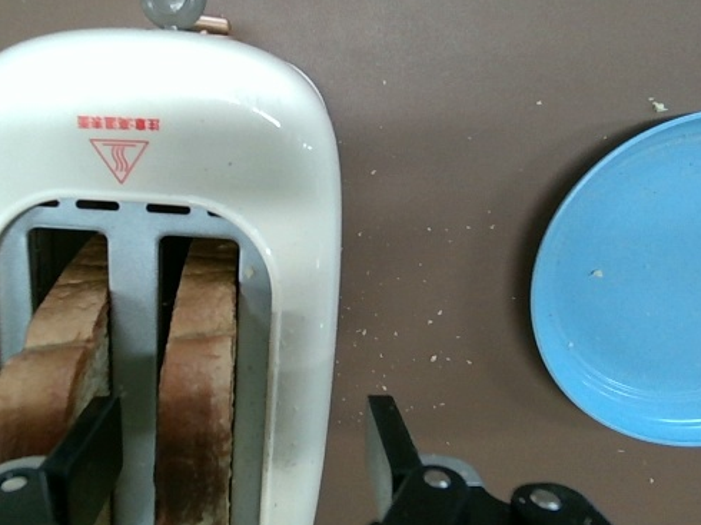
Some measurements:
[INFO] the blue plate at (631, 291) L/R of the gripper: right
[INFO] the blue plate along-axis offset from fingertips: 6.4 inches
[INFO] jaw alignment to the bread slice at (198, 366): 0.4 inches to the left, 0.9 inches up
